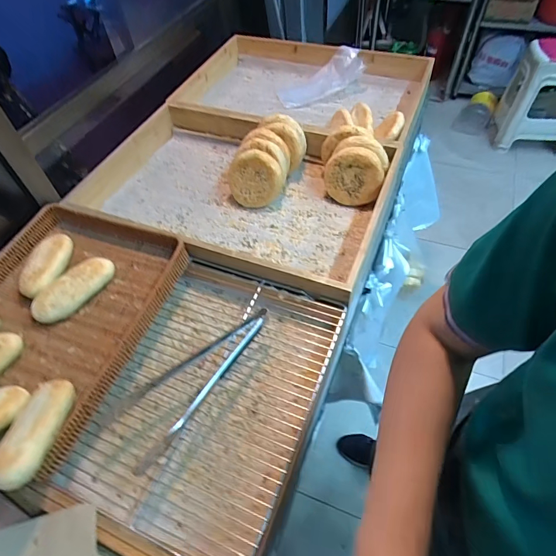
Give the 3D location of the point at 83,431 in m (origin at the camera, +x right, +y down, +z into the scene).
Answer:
(-0.273, 0.216, 0.538)

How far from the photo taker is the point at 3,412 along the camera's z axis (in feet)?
1.66

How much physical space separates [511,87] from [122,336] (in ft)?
8.57

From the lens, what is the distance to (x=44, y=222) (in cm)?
75.0

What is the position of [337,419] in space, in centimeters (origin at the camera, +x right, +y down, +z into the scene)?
(20.9, 49.5, 133.7)

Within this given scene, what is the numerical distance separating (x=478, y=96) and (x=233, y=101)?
2.00 m

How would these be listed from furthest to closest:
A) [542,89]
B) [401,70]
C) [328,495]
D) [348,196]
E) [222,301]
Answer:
[542,89], [328,495], [401,70], [348,196], [222,301]

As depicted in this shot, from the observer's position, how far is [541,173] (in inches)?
84.17

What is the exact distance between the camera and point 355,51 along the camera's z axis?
45.04 inches

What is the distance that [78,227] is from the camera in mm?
779

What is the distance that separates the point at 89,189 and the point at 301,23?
1754mm

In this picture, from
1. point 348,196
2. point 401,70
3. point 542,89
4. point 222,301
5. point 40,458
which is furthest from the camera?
point 542,89

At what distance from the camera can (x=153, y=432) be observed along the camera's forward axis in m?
0.57

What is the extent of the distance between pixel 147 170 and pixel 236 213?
0.29m

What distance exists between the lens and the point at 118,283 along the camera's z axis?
0.69 m

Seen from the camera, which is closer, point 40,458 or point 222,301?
point 40,458

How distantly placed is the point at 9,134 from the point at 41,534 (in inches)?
24.23

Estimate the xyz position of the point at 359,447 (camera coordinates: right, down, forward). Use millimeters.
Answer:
(271, 566, 1281)

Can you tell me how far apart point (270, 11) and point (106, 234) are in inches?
45.01

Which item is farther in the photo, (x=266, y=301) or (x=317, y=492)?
(x=317, y=492)

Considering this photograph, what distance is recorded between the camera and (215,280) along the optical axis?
2.287 ft

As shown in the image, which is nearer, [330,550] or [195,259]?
[195,259]

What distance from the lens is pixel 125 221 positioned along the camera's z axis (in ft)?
2.37
